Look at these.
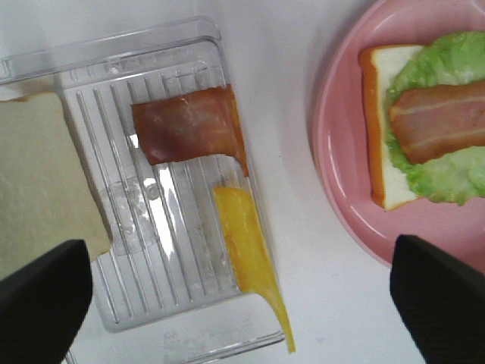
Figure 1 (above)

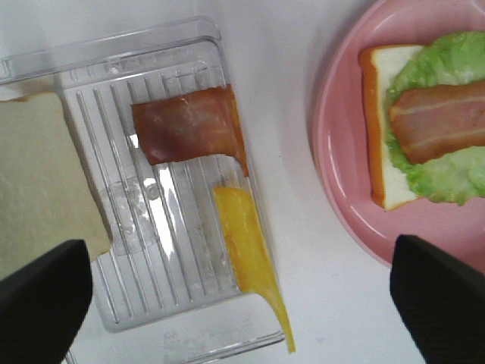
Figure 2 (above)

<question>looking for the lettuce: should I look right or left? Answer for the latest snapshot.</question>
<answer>right</answer>
